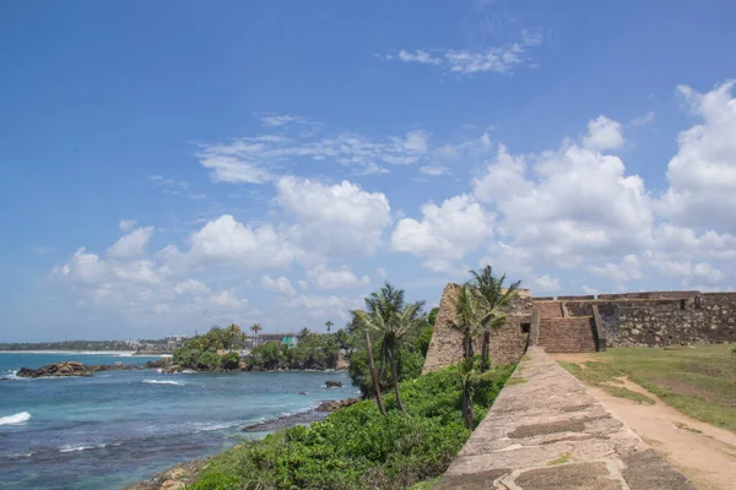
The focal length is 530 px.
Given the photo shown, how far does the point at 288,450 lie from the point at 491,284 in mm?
10810

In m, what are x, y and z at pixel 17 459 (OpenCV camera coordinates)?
(-18.13, 11.15, 27.47)

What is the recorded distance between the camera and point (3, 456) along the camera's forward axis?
1120 inches

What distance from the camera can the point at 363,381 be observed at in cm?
3572

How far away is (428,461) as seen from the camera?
11602 millimetres

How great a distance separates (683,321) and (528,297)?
749cm

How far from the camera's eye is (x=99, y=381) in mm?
77688

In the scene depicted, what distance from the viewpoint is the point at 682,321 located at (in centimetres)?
1941

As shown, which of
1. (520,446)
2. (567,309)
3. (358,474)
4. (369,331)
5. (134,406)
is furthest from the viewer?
(134,406)

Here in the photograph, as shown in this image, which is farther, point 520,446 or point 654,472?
point 520,446

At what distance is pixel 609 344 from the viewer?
66.9ft

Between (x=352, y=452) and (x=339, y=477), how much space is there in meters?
2.20

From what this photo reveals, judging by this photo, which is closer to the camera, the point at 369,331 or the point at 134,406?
the point at 369,331

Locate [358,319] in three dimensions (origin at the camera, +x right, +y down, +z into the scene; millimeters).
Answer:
(-346, 2791, 19953)

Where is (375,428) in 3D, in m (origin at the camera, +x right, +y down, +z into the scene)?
(0.21, 4.90, 14.17)

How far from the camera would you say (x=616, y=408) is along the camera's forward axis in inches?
345

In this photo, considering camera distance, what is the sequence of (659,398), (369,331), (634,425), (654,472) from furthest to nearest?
(369,331) → (659,398) → (634,425) → (654,472)

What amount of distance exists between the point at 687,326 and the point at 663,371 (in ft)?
28.2

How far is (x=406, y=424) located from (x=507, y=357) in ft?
36.0

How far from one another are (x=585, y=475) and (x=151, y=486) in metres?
21.6

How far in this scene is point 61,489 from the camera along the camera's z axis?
21.9 metres

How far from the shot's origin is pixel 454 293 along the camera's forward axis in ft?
84.1

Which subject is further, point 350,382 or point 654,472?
point 350,382
